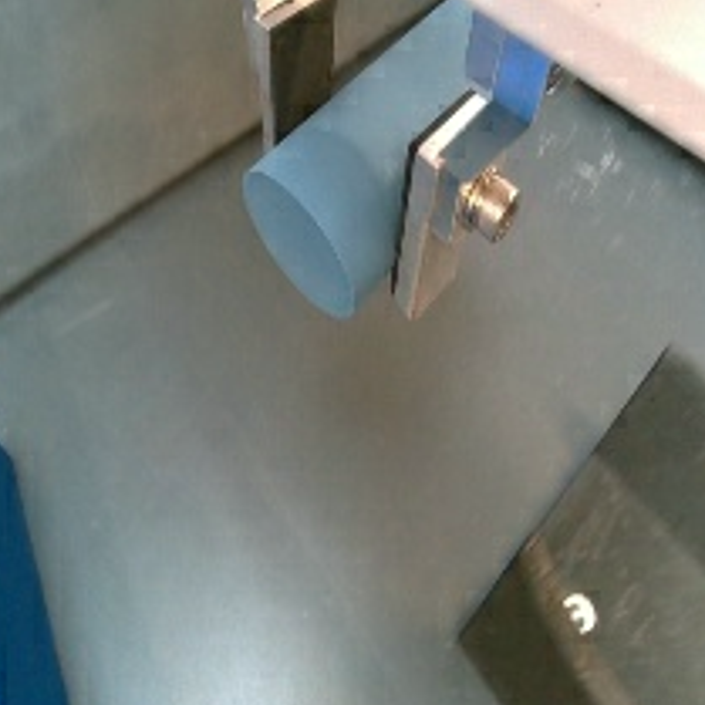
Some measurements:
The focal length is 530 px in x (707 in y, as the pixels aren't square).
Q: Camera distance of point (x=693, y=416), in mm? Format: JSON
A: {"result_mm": 192}
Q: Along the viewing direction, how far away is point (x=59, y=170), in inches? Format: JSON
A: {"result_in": 9.4}
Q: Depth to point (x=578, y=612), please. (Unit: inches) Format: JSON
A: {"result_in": 7.1}
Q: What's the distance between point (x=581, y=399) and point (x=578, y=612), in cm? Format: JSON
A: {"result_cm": 7.2}
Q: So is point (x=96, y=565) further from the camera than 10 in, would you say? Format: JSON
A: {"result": false}
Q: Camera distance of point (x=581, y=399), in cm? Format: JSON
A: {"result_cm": 22.9}
